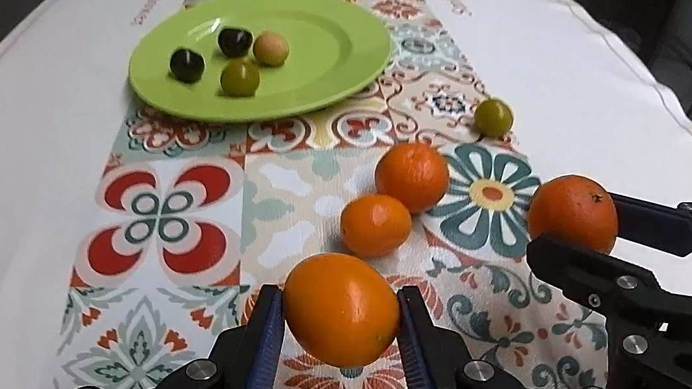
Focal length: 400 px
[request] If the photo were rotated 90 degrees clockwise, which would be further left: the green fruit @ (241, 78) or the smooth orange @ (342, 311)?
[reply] The smooth orange.
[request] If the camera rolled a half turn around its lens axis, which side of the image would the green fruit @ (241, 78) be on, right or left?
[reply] Right.
